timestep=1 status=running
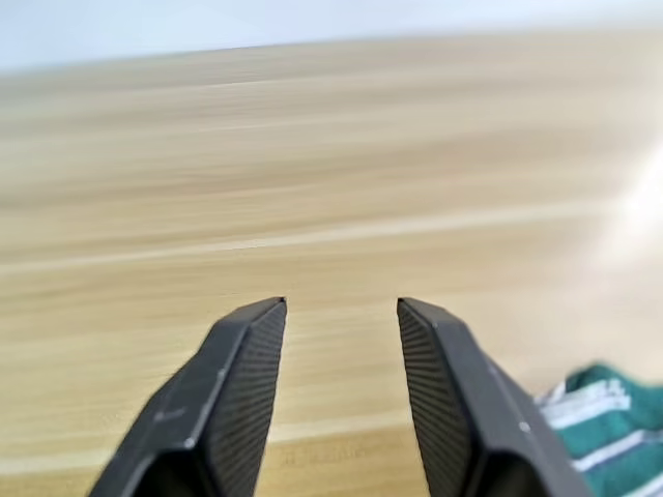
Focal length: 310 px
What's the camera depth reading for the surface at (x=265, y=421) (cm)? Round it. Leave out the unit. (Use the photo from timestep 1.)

8

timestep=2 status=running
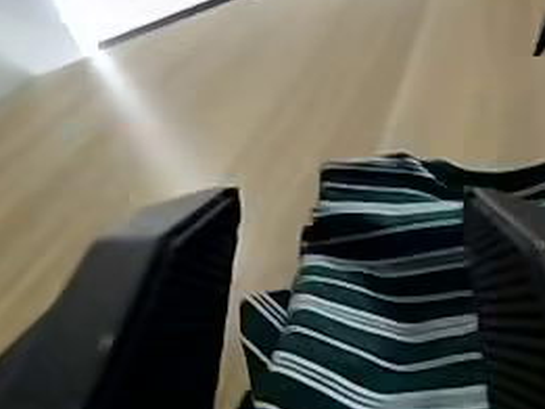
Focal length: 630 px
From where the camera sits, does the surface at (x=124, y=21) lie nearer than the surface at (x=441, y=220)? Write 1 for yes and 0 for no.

0

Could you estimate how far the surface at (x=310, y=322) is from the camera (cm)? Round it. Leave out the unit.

28

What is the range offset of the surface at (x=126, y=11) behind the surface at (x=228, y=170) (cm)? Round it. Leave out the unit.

54

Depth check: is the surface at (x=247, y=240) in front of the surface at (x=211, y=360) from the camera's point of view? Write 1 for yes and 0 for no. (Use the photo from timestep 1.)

0

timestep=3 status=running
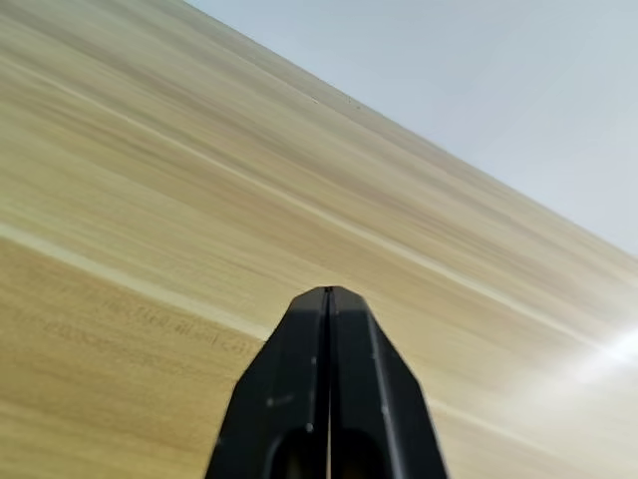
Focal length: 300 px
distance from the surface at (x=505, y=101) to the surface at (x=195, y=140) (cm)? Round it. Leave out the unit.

50

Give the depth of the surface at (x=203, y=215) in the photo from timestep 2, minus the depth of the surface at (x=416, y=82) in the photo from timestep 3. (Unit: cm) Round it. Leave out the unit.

-41

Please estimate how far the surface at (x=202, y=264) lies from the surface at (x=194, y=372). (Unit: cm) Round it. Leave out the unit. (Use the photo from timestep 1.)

16

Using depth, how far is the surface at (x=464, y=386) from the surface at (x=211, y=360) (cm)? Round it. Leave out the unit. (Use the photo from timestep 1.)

5

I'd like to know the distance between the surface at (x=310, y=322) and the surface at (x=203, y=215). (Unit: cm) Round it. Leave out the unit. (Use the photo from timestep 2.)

20

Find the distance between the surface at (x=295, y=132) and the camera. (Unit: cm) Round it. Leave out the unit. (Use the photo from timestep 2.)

47

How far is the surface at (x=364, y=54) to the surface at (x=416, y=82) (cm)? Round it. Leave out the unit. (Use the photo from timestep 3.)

9

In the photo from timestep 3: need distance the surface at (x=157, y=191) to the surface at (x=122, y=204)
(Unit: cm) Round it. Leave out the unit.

2

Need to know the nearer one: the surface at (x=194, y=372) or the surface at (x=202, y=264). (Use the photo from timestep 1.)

surface at (x=194, y=372)

